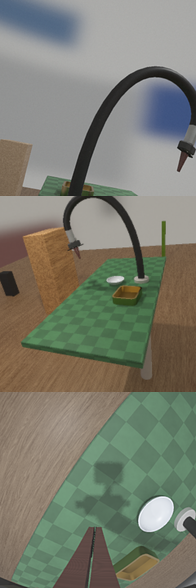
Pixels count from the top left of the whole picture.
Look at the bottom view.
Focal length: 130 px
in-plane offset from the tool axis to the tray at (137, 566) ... Right by 14.6 centimetres; down by 33.5 centimetres.
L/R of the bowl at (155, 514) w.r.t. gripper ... Right.
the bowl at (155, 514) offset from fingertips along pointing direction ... 22.1 centimetres.
